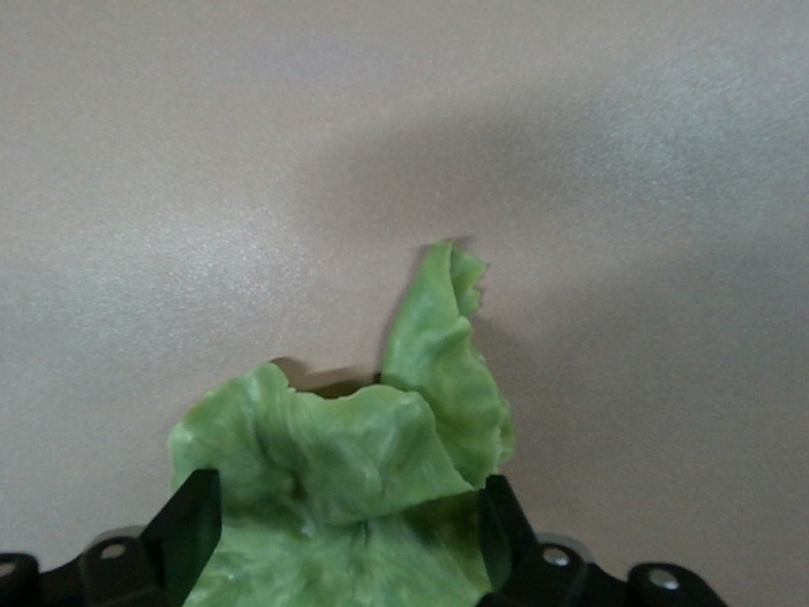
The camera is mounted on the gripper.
Before approaching the lettuce at (339, 479), how far must I move horizontally and vertically to be lined up? Roughly is fine.
Answer:
0 cm to the left, then 2 cm up
Checking: how far is the lettuce at (339, 479) from my camera right now? Roughly is fine.
Answer:
about 14 cm
